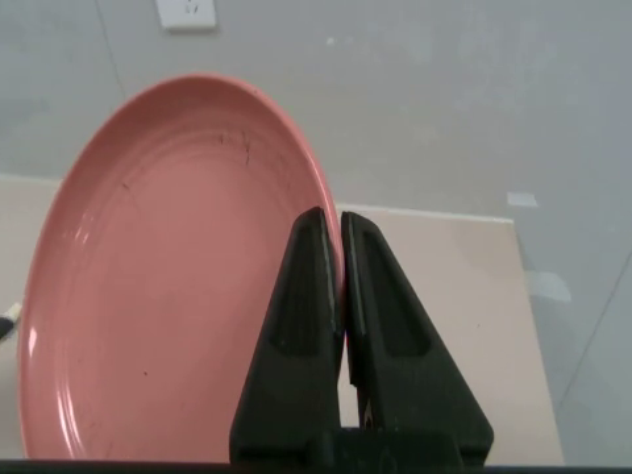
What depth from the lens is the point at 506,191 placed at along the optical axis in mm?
621

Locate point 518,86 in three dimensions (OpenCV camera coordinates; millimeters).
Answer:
(251, -188, 540)

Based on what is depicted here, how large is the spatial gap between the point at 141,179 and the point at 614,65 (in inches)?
21.83

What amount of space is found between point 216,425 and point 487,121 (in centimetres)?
54.2

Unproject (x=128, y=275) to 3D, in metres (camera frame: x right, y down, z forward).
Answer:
(-0.085, 0.018, 0.191)

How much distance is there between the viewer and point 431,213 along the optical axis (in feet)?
2.206

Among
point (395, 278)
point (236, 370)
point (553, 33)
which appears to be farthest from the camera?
point (553, 33)

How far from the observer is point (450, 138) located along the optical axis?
597 millimetres

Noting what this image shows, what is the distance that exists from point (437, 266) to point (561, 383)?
41.7cm

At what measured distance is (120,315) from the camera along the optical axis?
190 mm

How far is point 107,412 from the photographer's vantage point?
0.182m

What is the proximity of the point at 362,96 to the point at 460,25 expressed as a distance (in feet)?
0.475

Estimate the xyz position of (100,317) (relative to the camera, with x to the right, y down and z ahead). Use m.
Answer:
(-0.100, 0.038, 0.196)

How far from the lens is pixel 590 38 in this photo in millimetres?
495

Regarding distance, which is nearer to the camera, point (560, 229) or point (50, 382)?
point (50, 382)

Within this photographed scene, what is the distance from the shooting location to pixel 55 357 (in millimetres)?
198

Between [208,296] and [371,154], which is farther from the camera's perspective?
[371,154]

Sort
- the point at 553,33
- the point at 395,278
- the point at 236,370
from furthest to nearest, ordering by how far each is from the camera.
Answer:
the point at 553,33
the point at 236,370
the point at 395,278

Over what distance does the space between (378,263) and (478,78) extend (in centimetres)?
52.3

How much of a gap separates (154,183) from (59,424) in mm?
115

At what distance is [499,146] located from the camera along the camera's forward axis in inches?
23.16

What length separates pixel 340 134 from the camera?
63.0 cm

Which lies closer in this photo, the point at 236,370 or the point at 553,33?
the point at 236,370
